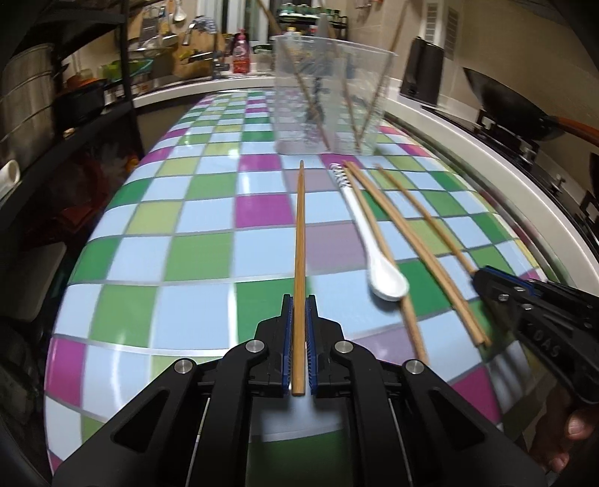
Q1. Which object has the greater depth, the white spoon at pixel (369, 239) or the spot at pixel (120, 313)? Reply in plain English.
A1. Between the white spoon at pixel (369, 239) and the spot at pixel (120, 313), the more distant from the lens is the white spoon at pixel (369, 239).

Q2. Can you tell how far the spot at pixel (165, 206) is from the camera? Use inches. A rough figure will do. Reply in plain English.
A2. Relative to the camera, the spot at pixel (165, 206) sits at a depth of 7 inches.

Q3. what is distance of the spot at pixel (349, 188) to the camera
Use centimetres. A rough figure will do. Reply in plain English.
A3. The spot at pixel (349, 188) lies at roughly 22 centimetres from the camera.

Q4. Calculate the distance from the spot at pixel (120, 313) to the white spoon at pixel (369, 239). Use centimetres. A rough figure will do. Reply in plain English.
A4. As the crow flies, the spot at pixel (120, 313) to the white spoon at pixel (369, 239) is 18 centimetres.

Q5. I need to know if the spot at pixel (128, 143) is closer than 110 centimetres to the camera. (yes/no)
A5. Yes

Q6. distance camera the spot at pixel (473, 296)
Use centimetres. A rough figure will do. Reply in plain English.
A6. From the lens, the spot at pixel (473, 296) is about 14 centimetres away.

